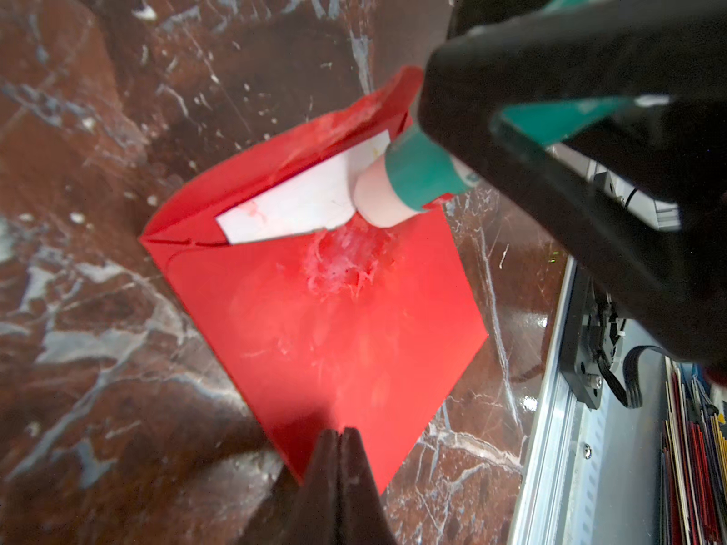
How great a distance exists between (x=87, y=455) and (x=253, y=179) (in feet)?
0.233

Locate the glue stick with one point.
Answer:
(410, 182)

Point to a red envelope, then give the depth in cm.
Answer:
[331,307], 10.1 cm

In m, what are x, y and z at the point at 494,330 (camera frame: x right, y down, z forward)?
(0.072, 0.030, 0.177)

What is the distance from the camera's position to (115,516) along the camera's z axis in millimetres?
63

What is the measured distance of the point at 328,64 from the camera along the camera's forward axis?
0.107 metres

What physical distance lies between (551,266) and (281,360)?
22.3cm

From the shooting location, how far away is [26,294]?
0.055 metres

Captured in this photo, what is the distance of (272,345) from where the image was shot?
87 millimetres

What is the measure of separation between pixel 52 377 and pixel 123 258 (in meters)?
0.026

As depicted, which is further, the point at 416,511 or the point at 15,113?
the point at 416,511

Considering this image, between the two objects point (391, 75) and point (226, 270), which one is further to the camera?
point (391, 75)

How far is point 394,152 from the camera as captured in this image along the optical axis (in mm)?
89

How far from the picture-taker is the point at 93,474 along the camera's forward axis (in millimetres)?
60

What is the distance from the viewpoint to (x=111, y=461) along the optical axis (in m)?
0.063

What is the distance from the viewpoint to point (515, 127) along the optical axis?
0.206ft

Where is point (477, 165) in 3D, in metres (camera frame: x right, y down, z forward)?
(0.024, -0.021, 0.067)

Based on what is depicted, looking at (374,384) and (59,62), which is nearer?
(59,62)

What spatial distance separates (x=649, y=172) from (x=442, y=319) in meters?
0.082

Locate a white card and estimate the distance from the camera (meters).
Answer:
[301, 198], 0.093 meters
